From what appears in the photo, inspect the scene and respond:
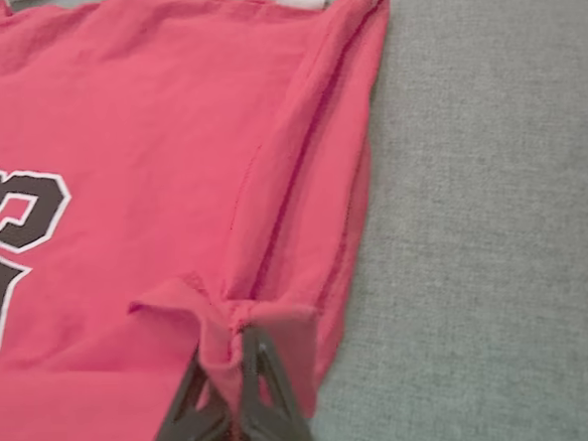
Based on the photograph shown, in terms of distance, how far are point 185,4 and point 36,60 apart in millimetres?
93

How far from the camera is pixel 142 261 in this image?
0.650 feet

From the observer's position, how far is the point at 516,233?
19.7 cm

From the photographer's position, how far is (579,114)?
229mm

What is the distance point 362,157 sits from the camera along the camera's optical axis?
0.714 ft

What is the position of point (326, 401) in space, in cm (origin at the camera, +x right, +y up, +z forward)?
(1.2, -6.2, 16.7)

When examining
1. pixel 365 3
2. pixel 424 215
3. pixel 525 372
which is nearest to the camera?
pixel 525 372

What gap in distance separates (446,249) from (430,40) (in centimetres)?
12.1

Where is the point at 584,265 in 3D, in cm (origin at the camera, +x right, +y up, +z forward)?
(10.2, -1.7, 18.8)

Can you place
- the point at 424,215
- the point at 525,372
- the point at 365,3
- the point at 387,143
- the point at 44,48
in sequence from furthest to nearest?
the point at 44,48 → the point at 365,3 → the point at 387,143 → the point at 424,215 → the point at 525,372

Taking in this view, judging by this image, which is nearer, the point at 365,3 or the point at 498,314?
the point at 498,314

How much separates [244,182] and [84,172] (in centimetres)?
8.1

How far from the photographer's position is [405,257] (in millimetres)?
194

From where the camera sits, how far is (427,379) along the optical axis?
0.169 metres

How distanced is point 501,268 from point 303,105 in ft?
0.343

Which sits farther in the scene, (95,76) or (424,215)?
(95,76)

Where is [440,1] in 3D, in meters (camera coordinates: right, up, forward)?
(0.075, 0.113, 0.291)

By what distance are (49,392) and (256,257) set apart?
91 millimetres

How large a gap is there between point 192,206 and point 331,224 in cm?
6.0

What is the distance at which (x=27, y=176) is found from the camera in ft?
0.767

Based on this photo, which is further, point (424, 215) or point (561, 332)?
point (424, 215)

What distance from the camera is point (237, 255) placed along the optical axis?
186mm

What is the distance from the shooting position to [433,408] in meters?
0.164
